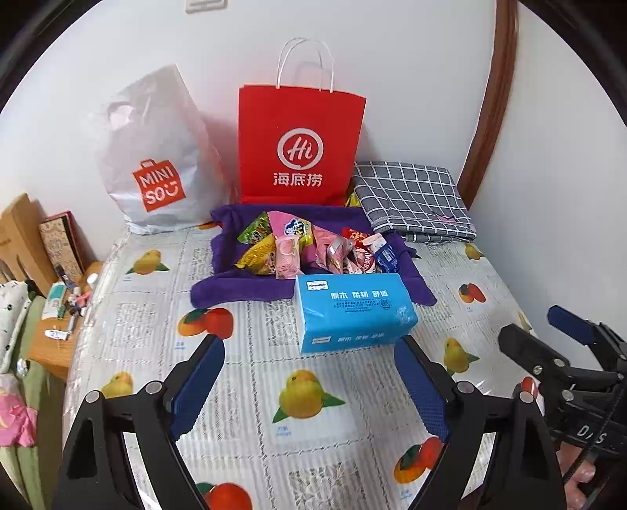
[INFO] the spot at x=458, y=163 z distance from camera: 61.7 cm
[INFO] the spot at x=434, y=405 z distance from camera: 6.7 cm
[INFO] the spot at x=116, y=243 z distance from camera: 39.6 cm
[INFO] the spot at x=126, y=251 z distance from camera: 38.1 cm
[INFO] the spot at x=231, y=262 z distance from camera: 38.1 cm
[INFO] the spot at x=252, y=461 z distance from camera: 19.5 cm
